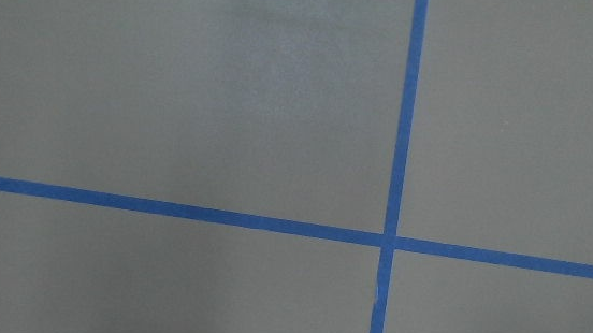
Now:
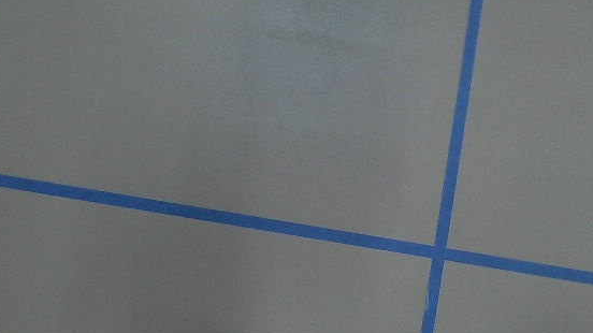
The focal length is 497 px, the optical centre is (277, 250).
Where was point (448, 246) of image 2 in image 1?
[398, 234]
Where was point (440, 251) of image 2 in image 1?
[390, 240]
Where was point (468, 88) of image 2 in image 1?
[418, 65]
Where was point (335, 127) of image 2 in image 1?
[275, 107]
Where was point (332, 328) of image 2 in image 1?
[274, 324]
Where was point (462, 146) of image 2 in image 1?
[411, 127]
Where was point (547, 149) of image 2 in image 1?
[501, 130]
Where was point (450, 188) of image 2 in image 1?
[399, 172]
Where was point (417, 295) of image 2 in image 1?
[365, 288]
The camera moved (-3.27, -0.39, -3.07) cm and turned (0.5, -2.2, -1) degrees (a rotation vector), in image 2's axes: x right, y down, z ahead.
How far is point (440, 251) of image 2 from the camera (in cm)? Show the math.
Same point in image 1: (390, 240)
Lens distortion: small
With the camera's turn undone = (390, 240) rotated by (-0.5, 2.2, 1) degrees = (410, 246)
Parallax in x = 410 - 440 = -30 px
Pixels from centre = 410 - 277 = 133 px
Depth = (focal length × move right - pixels from centre × move ahead) / parallax = (497 × (-3.27) - 133 × (-3.07)) / (-30) = (-1625.19 - (-408.31)) / (-30) = -1216.88 / (-30) = 40.6 cm
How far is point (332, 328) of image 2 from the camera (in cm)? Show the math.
Same point in image 1: (274, 324)
Lens distortion: small
With the camera's turn undone = (274, 324) rotated by (-0.5, 2.2, 1) degrees = (292, 329)
Parallax in x = 292 - 332 = -40 px
Pixels from centre = 292 - 277 = 15 px
Depth = (focal length × move right - pixels from centre × move ahead) / parallax = (497 × (-3.27) - 15 × (-3.07)) / (-40) = (-1625.19 - (-46.05)) / (-40) = -1579.14 / (-40) = 39.5 cm
